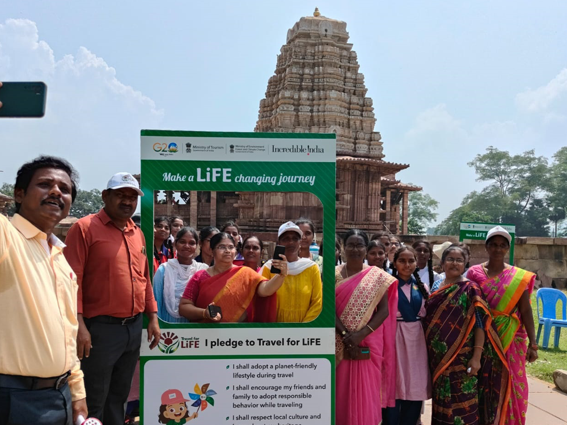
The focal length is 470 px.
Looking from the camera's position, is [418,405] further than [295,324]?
Yes

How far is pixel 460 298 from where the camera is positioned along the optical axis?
387 cm

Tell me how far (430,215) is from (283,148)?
64755 millimetres

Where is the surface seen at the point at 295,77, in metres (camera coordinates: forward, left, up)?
(21.69, -0.52, 6.18)

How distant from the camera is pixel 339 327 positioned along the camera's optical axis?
11.7 feet

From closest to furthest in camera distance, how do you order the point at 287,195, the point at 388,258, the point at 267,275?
1. the point at 267,275
2. the point at 388,258
3. the point at 287,195

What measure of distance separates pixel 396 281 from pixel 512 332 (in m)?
1.14

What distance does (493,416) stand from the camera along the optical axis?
3981mm

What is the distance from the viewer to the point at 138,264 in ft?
10.2

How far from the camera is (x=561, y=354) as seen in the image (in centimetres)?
721

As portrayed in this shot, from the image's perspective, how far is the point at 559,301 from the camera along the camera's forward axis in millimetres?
11873

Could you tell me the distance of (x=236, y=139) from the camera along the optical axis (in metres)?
3.16

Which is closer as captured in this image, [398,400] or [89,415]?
[89,415]

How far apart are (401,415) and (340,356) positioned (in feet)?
3.13

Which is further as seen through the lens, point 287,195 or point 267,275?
point 287,195

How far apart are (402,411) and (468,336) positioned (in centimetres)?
85

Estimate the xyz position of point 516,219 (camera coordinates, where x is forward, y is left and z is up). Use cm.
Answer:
(5636, -2690, -75)

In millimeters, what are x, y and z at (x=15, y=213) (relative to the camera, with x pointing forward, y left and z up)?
(2079, 1223, -6)

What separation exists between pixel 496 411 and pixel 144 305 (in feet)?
9.73

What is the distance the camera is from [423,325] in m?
4.04

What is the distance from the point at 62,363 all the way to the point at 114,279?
3.41 feet

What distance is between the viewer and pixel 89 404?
2957 millimetres

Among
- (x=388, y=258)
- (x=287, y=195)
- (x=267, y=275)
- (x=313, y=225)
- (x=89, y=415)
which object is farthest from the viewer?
(x=287, y=195)
